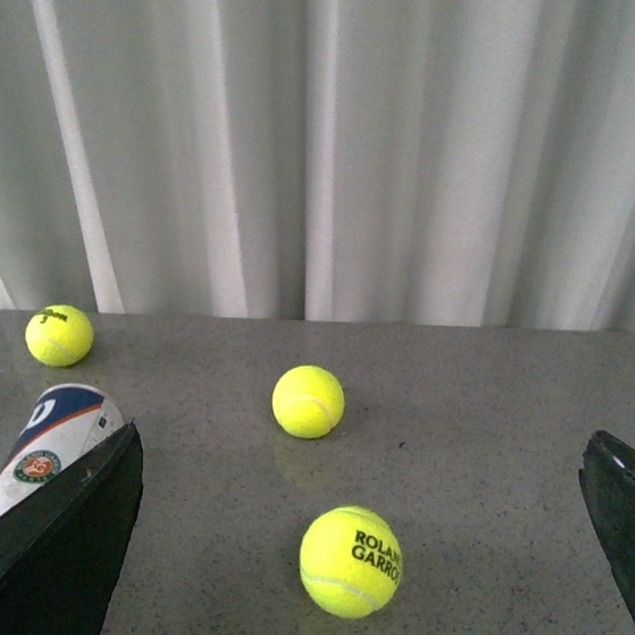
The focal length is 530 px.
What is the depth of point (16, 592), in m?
0.06
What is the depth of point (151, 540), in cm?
40.4
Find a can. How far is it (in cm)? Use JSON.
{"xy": [76, 416], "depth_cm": 42.4}
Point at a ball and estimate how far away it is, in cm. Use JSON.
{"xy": [352, 561], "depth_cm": 32.1}
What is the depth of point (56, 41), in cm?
52.3
